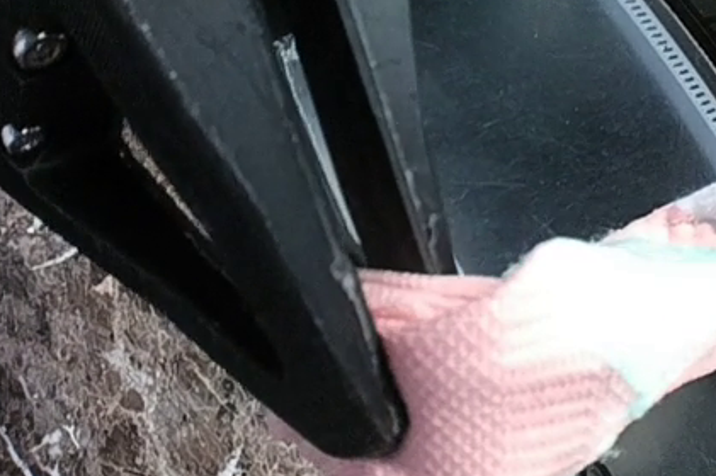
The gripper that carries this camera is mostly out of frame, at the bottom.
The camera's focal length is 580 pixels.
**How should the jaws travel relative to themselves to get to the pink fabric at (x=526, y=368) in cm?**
0.8 to the right / 4.3 up / 1.9 back

